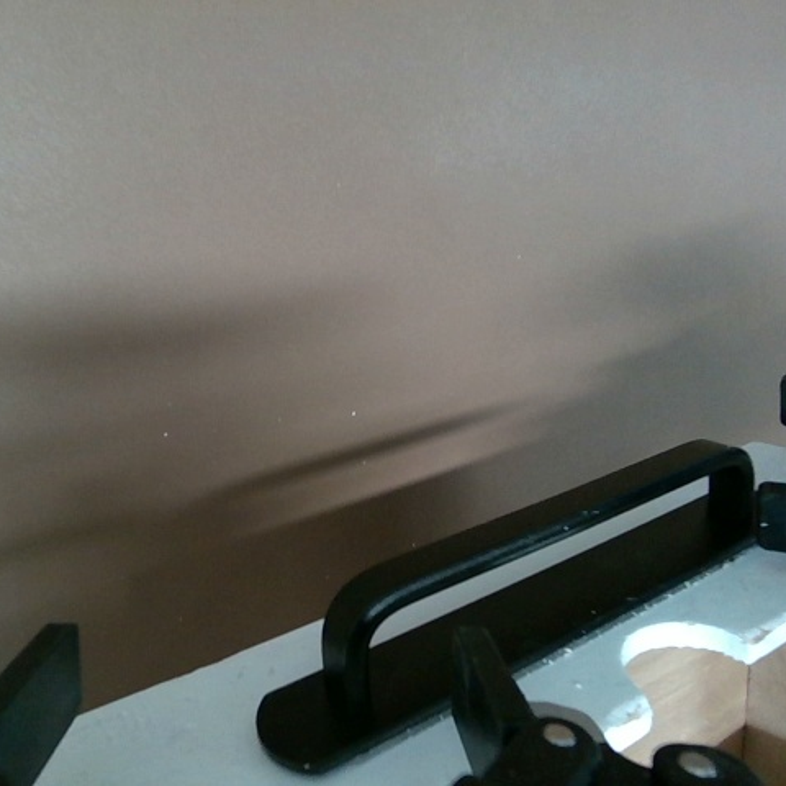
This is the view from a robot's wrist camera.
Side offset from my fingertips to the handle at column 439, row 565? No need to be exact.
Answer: right by 0.05 m
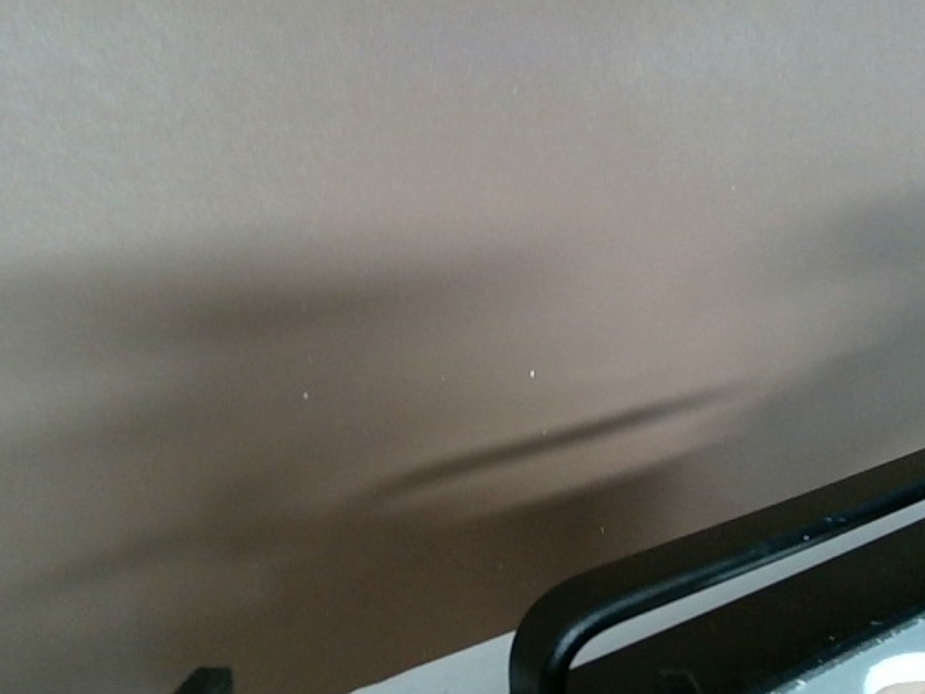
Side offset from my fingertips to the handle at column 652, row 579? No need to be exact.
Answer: right by 0.05 m
